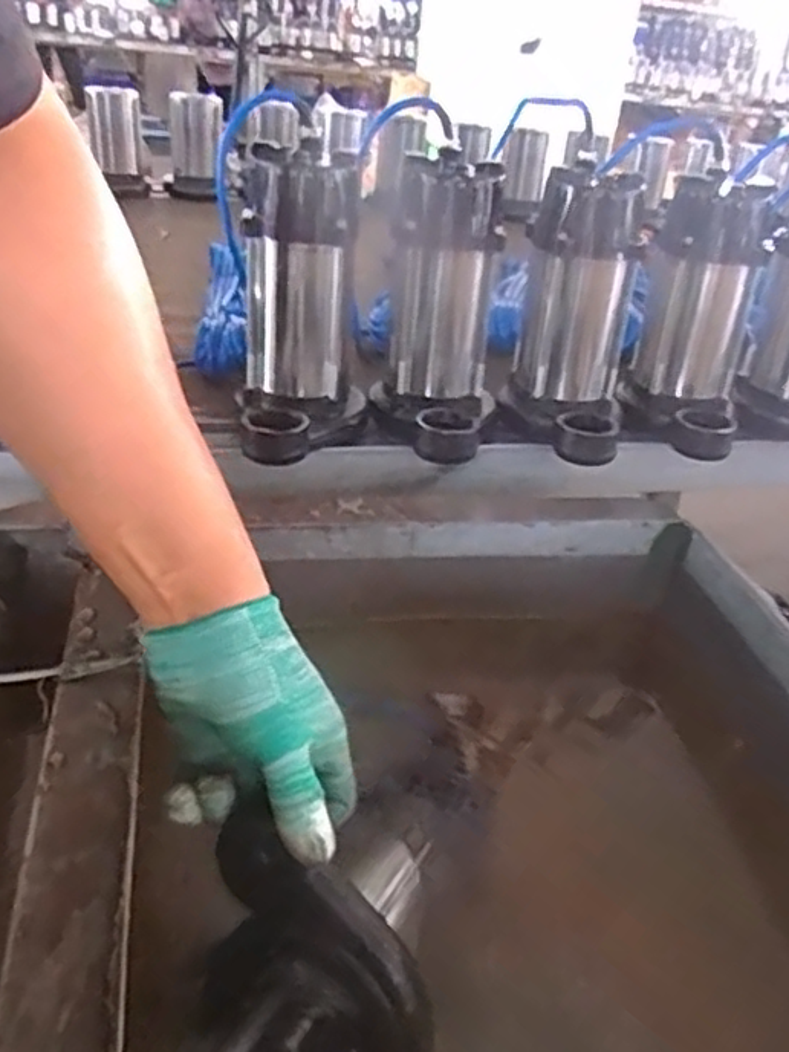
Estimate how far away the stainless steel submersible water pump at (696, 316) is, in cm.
81.9
